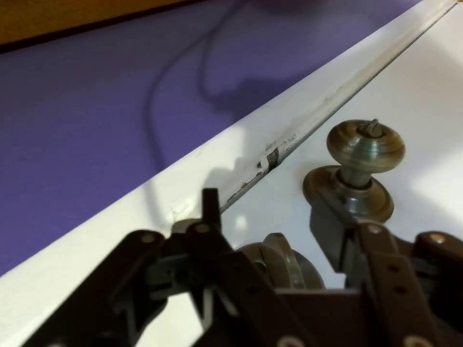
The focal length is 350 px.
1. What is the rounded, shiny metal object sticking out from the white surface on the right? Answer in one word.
Knob
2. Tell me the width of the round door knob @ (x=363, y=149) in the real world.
about 4.4 cm
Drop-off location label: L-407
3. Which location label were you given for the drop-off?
The drop-off location label is L-407.
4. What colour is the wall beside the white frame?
Purple.
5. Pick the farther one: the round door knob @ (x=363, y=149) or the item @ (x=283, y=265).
the round door knob
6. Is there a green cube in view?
No, there is no green cube in view.
